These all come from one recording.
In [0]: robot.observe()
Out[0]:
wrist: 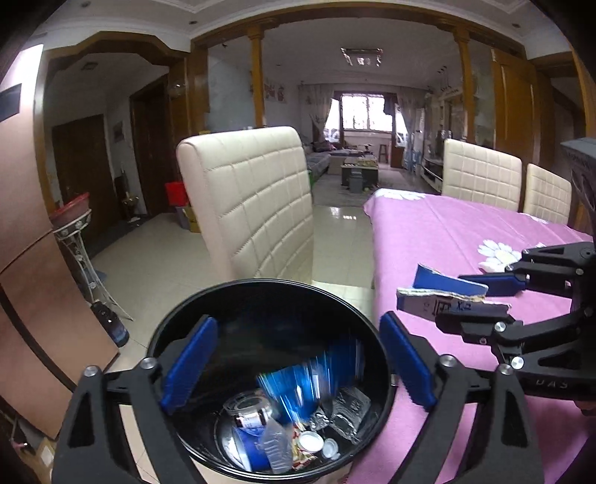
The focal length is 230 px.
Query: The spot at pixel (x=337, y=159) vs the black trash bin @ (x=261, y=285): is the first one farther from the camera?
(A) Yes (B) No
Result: (A)
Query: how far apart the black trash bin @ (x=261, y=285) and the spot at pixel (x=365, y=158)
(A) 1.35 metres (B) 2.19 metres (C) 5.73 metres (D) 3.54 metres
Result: (D)
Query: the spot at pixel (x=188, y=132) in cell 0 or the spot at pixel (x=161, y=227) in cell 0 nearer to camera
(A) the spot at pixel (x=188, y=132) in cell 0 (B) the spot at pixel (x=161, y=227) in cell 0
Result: (A)
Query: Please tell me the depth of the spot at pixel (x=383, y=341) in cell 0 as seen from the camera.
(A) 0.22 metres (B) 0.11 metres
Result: (B)
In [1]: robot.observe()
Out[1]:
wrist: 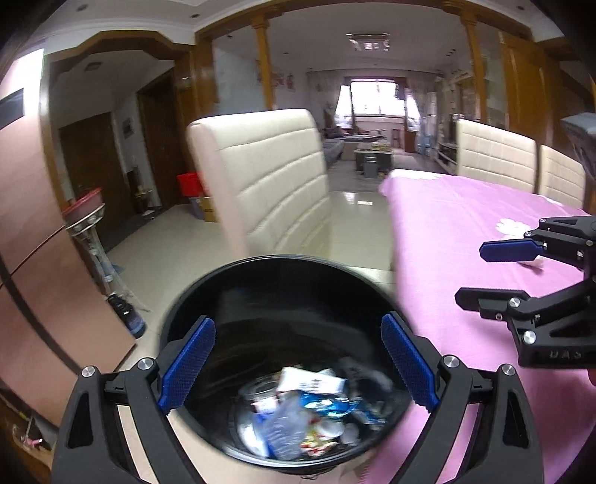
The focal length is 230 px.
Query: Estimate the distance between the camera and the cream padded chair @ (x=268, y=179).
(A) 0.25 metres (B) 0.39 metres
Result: (B)
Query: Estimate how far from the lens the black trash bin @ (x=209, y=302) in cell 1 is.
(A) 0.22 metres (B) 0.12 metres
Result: (A)
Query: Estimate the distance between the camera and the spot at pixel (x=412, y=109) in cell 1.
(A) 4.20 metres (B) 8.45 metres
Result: (A)
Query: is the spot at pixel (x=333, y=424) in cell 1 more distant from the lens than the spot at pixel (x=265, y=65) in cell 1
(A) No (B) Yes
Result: (A)
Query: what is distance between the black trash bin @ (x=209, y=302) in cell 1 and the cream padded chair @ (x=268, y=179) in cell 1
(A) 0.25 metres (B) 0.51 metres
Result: (A)
